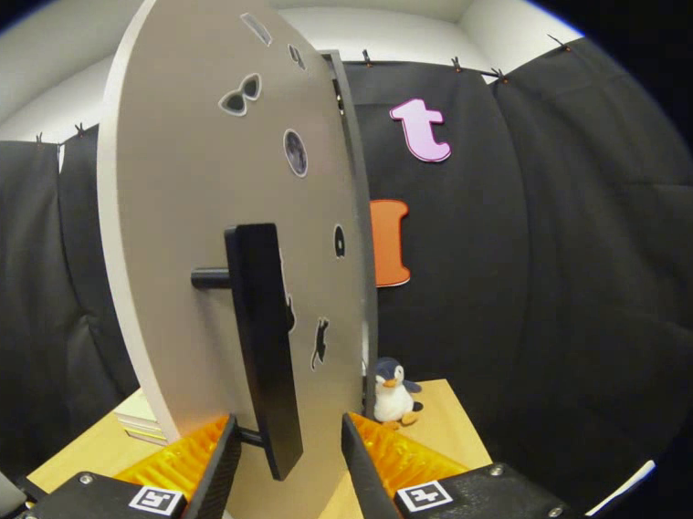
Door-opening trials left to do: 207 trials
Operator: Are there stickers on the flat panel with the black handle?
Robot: Yes, there are.
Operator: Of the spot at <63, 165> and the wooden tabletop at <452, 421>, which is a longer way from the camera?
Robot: spot at <63, 165>
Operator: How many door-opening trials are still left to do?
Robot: There are 207 trials left to do.
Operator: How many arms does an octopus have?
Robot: An octopus has eight arms.
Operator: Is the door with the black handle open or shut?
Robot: The door is open.
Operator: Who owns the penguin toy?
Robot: The photo can't show who owns the penguin toy.
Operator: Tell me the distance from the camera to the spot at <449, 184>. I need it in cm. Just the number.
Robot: 86.1
